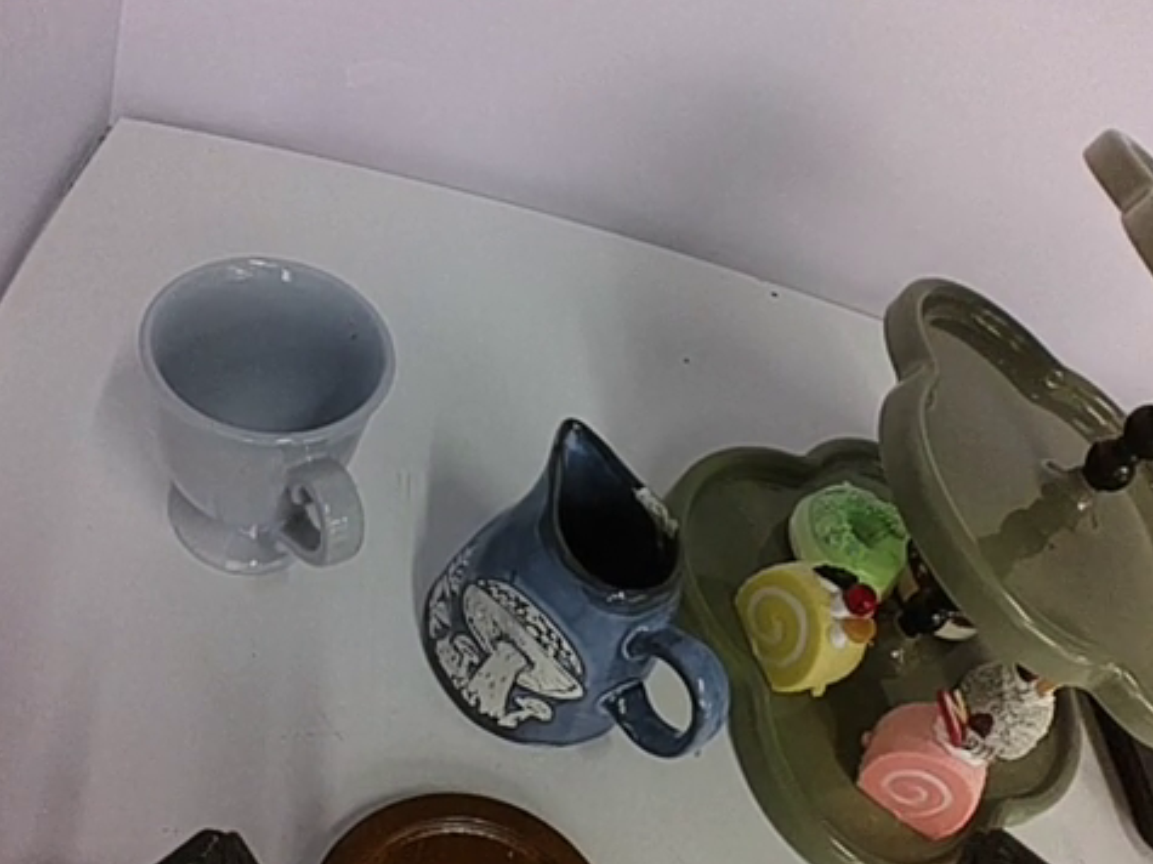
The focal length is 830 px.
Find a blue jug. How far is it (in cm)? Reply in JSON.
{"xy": [559, 612], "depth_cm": 26.9}
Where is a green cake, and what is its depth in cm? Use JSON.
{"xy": [853, 532], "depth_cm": 41.5}
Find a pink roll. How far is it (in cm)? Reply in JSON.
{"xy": [923, 775], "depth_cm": 32.5}
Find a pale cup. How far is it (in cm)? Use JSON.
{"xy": [263, 401], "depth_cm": 30.3}
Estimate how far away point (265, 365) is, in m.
0.29
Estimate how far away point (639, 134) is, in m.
0.54
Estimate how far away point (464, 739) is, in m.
0.30
